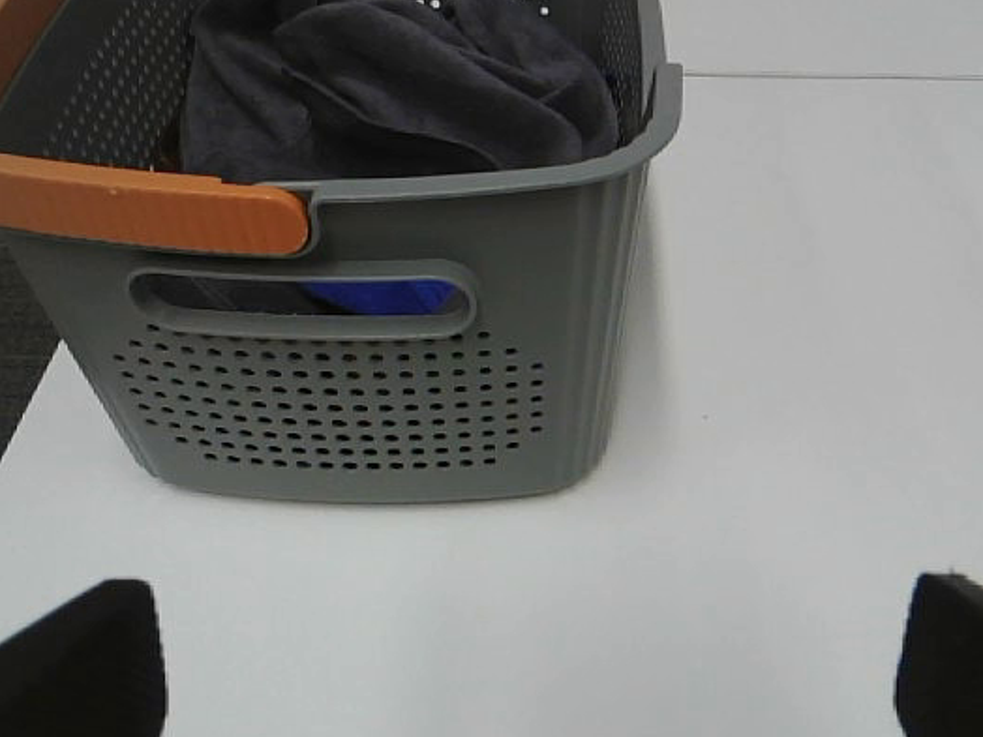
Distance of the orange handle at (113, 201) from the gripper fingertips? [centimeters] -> 23.4 centimeters
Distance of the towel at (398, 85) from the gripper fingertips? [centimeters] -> 44.4 centimeters
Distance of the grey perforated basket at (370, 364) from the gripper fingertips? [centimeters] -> 24.7 centimeters
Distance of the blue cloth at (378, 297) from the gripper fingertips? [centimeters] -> 25.7 centimeters
